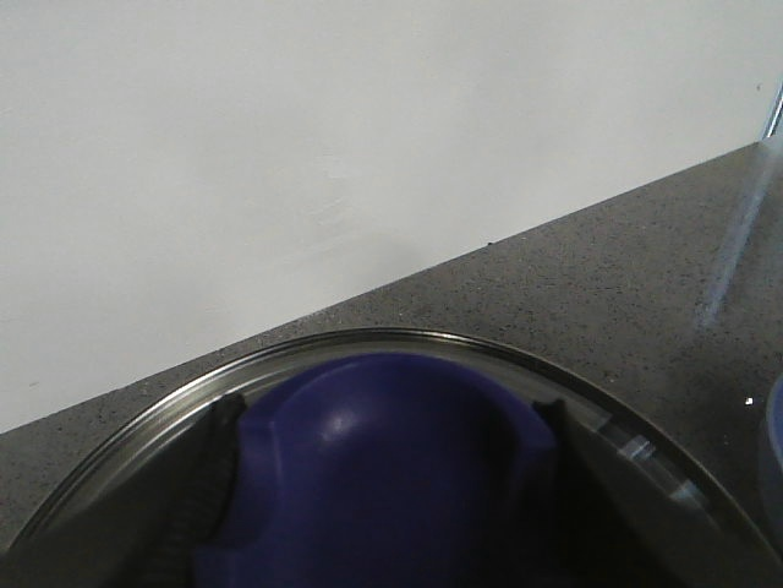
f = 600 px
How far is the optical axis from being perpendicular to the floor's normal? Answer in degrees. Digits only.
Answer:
41
